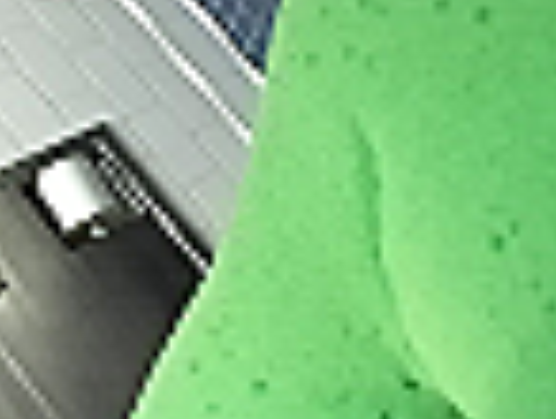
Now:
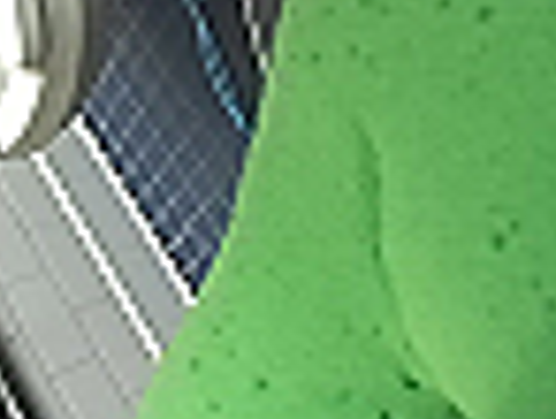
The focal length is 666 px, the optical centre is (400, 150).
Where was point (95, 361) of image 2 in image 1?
[218, 172]
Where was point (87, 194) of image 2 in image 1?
[182, 33]
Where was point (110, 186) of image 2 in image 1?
[201, 24]
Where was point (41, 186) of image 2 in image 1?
[140, 30]
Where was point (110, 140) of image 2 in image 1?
out of view
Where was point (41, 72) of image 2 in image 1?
out of view
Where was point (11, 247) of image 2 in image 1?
[126, 85]
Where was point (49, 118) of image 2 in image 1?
out of view
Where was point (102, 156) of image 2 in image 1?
out of view
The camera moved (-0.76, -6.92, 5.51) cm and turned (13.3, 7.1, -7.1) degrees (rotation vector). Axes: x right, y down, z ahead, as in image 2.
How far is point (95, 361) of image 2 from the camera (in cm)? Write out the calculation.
In image 1: (218, 172)
Lens distortion: small
Without the rotation = (218, 172) rotated by (-13.3, -7.1, 7.1) degrees = (106, 305)
Disparity in y = 305 - 361 = -56 px
Pixels from centre = 305 - 150 = 155 px
Depth = (focal length · move down - pixels from centre · move ahead) / disparity = (666 · (-6.92) - 155 · 5.51) / (-56) = (-4608.72 - 854.05) / (-56) = -5462.77 / (-56) = 97.5 cm
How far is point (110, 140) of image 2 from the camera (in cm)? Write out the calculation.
In image 1: out of view, so can't triangulate
Depth by eye ≈ 112.3 cm
